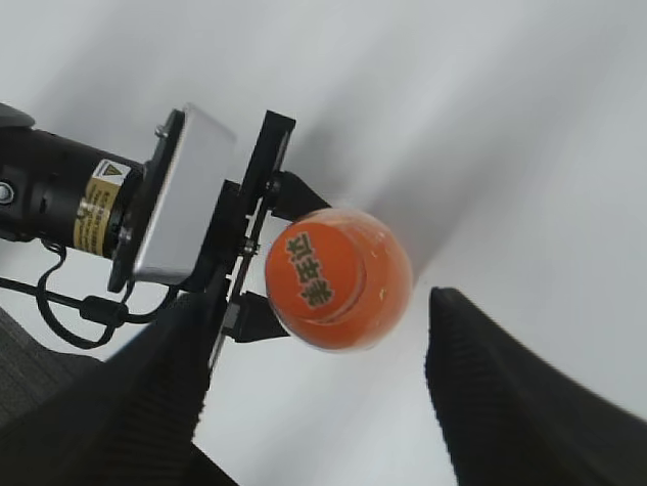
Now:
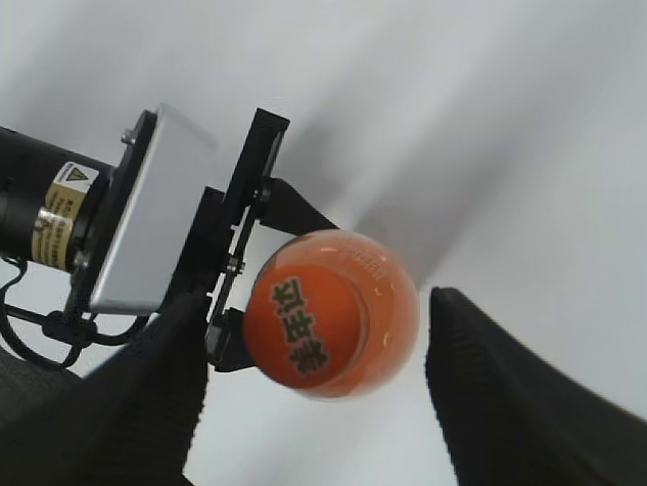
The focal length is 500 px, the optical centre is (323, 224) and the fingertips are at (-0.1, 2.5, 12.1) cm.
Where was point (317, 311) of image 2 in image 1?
[323, 258]
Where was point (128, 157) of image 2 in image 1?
[161, 148]
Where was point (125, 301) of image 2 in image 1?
[162, 268]
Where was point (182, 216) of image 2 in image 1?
[207, 199]
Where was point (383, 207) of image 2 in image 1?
[384, 201]
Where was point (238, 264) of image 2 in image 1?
[254, 246]
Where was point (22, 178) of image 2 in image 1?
[65, 173]
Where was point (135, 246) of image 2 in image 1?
[170, 222]
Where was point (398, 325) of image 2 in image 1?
[392, 284]
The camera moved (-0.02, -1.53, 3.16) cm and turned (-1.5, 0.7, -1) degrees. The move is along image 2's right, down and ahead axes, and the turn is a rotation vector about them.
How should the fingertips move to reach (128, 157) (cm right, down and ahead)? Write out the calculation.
Same point in image 1: (161, 148)
Lens distortion: small
With the camera's turn undone = (161, 148) rotated by (1.5, -0.7, 1) degrees = (155, 131)
Disparity in x = 155 − 128 = 27 px
Pixels from centre = 155 − 323 = -168 px
Depth = (focal length × move right − pixels from centre × move ahead) / disparity = (500 × (-0.02) − (-168) × 3.16) / 27 = (-10 − (-530.88)) / 27 = 520.88 / 27 = 19.3 cm
Right of the camera = (x − centre x) × depth / focal length = (128 − 323) × 19.3 / 500 = -7.5 cm
Down from the camera = (y − centre y) × depth / focal length = (157 − 224) × 19.3 / 500 = -2.6 cm
From the fingertips = (right, down, depth) − fingertips = (-7.5, -2.6, 19.3) − (-0.1, 2.5, 12.1) = (-7.4, -5.1, 7.2) cm
Would closing now pinch that exact spot? no
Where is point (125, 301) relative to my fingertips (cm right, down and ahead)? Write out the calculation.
Same point in image 1: (162, 268)
Lens distortion: small
With the camera's turn undone = (162, 268) rotated by (1.5, -0.7, 1) degrees = (155, 252)
Disparity in y = 252 − 301 = -49 px
Pixels from centre = 252 − 224 = 28 px
Depth = (focal length × move down − pixels from centre × move ahead) / disparity = (500 × (-1.53) − 28 × 3.16) / (-49) = (-765 − 88.48) / (-49) = -853.48 / (-49) = 17.4 cm
Right of the camera = (x − centre x) × depth / focal length = (125 − 323) × 17.4 / 500 = -6.9 cm
Down from the camera = (y − centre y) × depth / focal length = (301 − 224) × 17.4 / 500 = 2.7 cm
From the fingertips = (right, down, depth) − fingertips = (-6.9, 2.7, 17.4) − (-0.1, 2.5, 12.1) = (-6.8, 0.2, 5.3) cm
Would closing now pinch that exact spot? no
